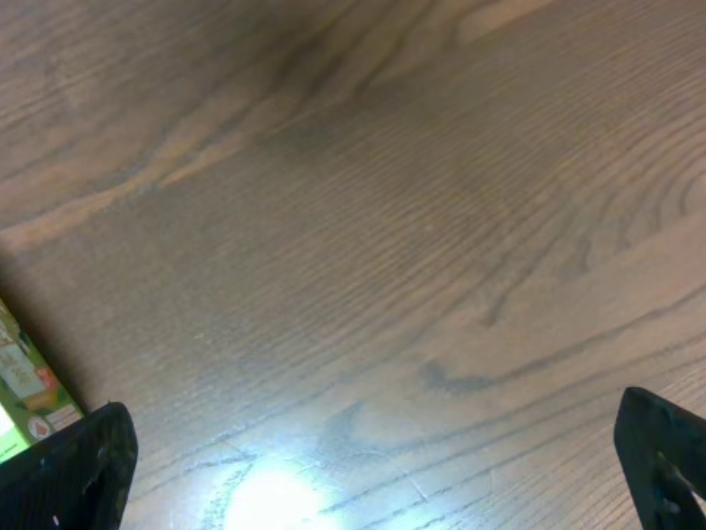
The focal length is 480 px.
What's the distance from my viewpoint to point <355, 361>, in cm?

Its depth is about 30.9 centimetres.

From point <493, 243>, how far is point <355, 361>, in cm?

12.1 centimetres or so.

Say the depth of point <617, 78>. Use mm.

Looks like 333 millimetres.

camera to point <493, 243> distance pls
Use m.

Somewhere near 0.320 metres.

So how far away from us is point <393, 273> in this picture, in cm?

31.4 centimetres, roughly.

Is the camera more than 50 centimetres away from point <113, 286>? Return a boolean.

False

